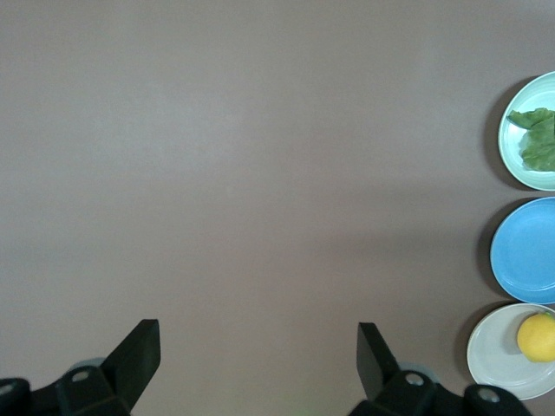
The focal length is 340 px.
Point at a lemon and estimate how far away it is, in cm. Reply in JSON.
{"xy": [536, 331], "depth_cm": 59.9}
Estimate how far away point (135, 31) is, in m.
0.57
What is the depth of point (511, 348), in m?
0.64
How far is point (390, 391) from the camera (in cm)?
10.0
